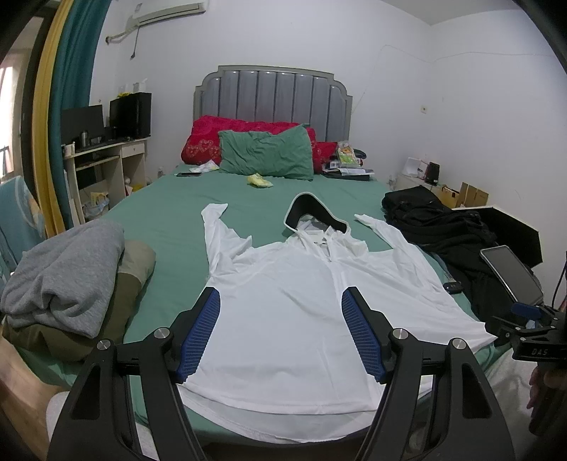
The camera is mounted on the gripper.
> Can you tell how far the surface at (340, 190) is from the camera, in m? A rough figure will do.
It's 1.13m away.
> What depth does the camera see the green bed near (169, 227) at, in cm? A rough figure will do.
Maybe 63cm.
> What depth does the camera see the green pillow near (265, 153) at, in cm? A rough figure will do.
Around 129cm.
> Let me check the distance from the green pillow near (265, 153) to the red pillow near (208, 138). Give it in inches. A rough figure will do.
roughly 20in
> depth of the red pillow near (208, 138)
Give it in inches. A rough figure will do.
I'd estimate 57in.
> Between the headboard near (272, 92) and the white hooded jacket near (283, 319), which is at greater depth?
Probably the headboard.
